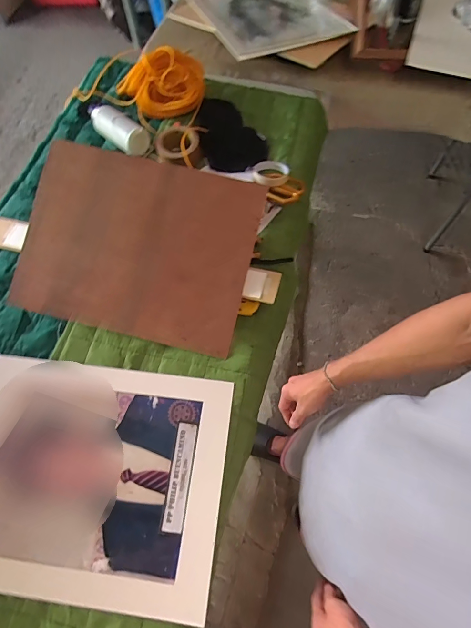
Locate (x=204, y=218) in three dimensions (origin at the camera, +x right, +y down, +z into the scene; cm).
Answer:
(-6.3, -19.1, 68.9)

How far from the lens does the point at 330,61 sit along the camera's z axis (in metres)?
0.94

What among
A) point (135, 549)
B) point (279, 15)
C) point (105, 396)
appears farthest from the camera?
point (279, 15)

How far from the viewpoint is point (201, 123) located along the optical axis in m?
0.91

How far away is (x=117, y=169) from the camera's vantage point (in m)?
0.67

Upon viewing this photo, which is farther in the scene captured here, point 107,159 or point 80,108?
point 80,108

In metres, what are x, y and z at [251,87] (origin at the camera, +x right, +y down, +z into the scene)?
(0.046, -0.658, 1.001)

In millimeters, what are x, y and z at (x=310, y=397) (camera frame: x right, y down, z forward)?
(116, 129, 535)

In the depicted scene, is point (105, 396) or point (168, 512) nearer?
point (168, 512)

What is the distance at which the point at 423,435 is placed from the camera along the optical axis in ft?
0.98

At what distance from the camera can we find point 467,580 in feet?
0.71

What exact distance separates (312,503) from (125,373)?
1.275 ft

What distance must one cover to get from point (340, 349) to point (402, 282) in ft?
1.45

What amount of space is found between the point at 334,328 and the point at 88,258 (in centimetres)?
108.8

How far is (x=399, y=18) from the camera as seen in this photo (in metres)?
0.94

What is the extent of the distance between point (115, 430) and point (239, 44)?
105.5 centimetres

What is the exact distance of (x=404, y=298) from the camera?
5.013 feet

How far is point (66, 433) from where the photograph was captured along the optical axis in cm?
60.7

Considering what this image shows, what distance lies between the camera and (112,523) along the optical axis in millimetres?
554

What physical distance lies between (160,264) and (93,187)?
200 mm

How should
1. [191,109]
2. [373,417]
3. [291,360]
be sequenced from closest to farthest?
[373,417] → [191,109] → [291,360]

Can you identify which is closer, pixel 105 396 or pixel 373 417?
pixel 373 417

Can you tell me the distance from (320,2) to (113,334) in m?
1.21
